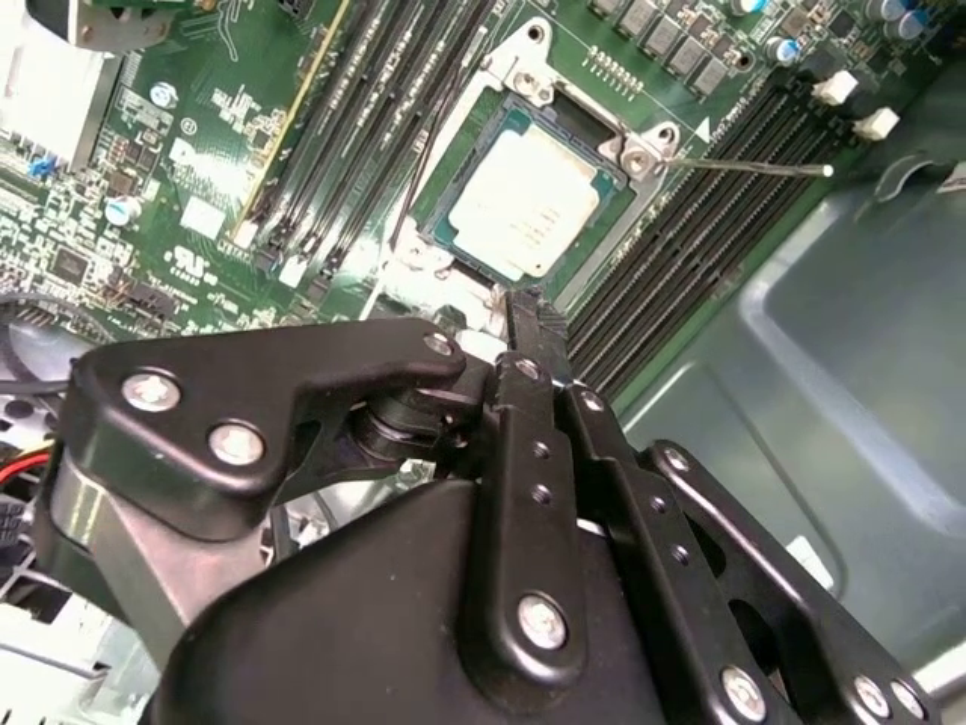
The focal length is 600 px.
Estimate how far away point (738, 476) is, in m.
0.190
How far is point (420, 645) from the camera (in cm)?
6.3
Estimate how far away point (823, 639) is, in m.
0.090
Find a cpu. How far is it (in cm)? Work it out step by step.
Position in the image: (529, 204)
Endpoints: (485, 263), (565, 146)
Span in the image = sqrt((565 - 485)^2 + (263 - 146)^2) = 142 px
Actual span ≈ 4.9 cm
Distance = focal length * actual span / span in the image = 600 * 4.9 / 142 = 20.7 cm
